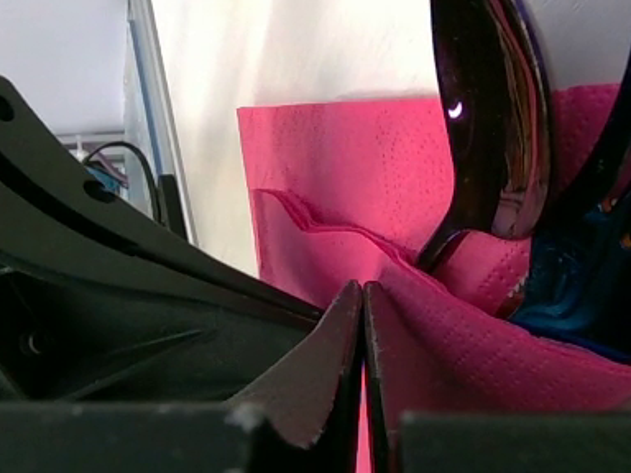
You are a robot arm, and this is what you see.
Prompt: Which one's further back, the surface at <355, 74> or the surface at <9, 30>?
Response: the surface at <9, 30>

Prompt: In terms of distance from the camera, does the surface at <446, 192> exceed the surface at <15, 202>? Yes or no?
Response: no

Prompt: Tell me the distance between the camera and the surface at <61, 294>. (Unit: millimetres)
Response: 172 mm

